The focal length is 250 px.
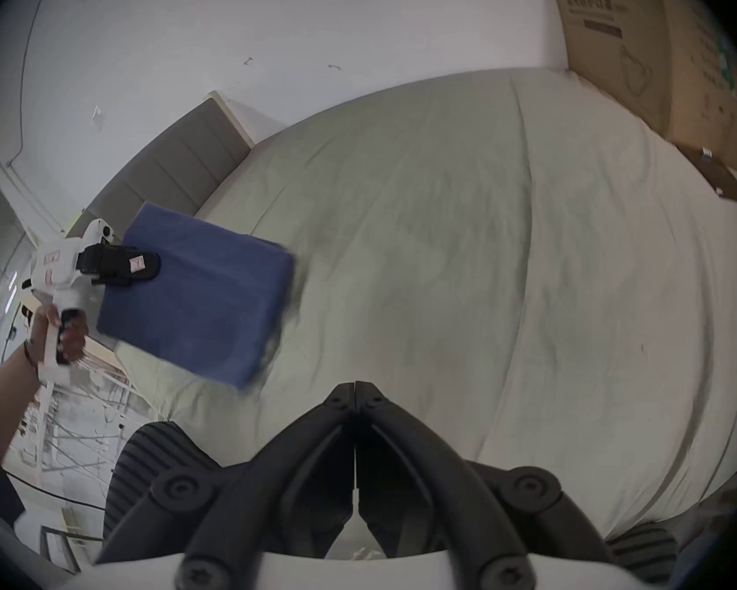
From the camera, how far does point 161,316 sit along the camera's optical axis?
9.67 inches

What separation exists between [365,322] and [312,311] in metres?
0.07

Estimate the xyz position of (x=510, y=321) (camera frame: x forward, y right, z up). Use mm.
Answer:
(203, 128, -25)

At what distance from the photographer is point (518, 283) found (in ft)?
0.71

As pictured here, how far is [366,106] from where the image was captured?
2.254ft

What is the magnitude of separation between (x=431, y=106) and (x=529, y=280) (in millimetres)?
560

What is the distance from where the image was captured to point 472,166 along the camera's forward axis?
32.7 centimetres

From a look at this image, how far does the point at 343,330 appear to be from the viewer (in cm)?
26.4

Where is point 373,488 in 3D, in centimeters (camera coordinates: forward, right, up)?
(8.1, 0.3, -7.7)

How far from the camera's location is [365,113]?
0.65m

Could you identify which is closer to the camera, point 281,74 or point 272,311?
point 272,311

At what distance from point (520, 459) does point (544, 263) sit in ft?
0.60

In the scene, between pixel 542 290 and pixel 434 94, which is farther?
pixel 434 94

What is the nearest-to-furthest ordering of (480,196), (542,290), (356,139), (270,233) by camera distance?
1. (542,290)
2. (480,196)
3. (270,233)
4. (356,139)

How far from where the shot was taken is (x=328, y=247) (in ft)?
1.12

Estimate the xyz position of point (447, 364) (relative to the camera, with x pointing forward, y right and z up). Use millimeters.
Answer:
(207, 68, -60)

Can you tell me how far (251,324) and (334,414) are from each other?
0.824 feet

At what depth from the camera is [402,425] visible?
0.248 ft

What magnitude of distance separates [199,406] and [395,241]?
13.95 inches

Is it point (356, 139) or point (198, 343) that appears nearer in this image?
point (198, 343)

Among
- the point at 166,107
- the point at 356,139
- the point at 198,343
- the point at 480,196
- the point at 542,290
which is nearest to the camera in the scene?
the point at 542,290

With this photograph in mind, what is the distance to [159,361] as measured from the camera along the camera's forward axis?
0.37 metres

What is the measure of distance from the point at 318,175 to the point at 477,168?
325 millimetres
